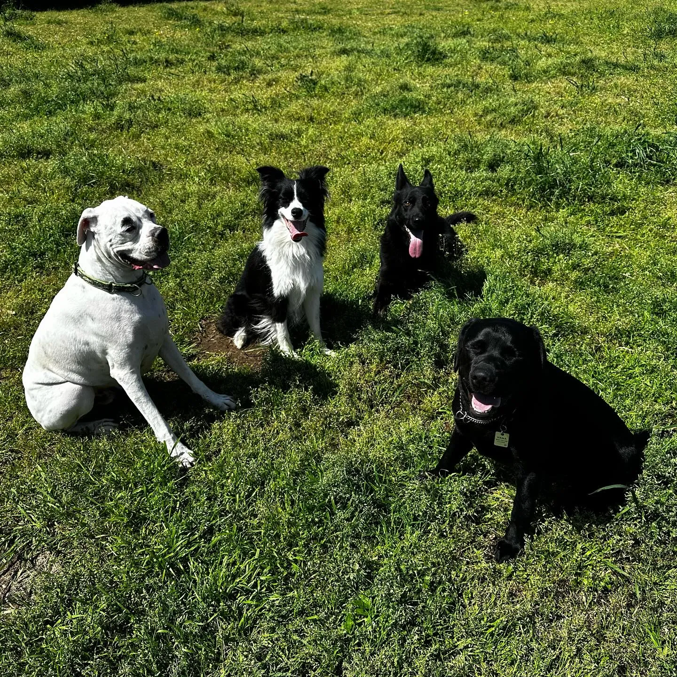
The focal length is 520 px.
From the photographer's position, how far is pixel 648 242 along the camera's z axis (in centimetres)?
512

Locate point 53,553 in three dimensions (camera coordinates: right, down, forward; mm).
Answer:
(-1630, 1231, 2971)

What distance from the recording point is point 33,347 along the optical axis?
337 cm

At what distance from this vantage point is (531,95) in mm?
8172

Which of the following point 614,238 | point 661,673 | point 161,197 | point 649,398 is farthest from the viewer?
point 161,197

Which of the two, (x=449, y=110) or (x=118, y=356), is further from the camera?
(x=449, y=110)

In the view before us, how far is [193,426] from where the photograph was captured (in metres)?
3.59

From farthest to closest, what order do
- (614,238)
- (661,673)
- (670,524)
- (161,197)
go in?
(161,197) → (614,238) → (670,524) → (661,673)

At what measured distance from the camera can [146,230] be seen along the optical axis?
117 inches

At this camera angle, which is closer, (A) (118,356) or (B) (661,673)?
(B) (661,673)

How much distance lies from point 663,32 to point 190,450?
1221 cm

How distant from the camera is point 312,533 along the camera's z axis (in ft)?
9.64

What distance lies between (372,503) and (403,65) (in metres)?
9.18

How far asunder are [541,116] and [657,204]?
2693mm

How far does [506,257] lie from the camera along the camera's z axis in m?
4.99

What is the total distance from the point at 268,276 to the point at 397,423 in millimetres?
1531

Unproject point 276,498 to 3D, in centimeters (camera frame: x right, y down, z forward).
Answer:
(-37, 96, 312)

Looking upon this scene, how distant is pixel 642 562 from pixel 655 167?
504 centimetres

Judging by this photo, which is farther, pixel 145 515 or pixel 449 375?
pixel 449 375

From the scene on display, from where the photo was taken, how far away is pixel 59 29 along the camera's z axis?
12.5m

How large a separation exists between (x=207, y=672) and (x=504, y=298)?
3414mm

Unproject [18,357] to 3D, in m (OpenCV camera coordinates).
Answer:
(-2.62, 0.15, 4.26)

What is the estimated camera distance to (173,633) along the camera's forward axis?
8.46 feet
